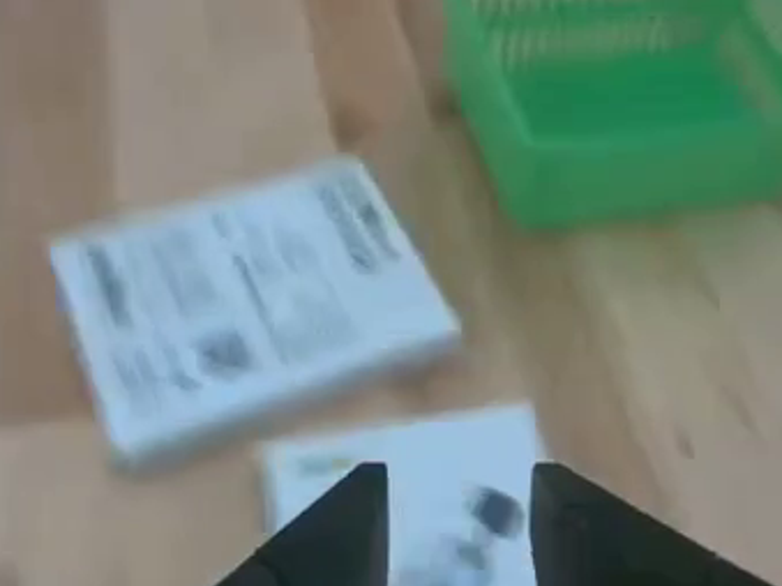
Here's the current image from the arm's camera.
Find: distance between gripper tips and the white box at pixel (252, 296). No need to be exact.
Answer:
Roughly 16cm.
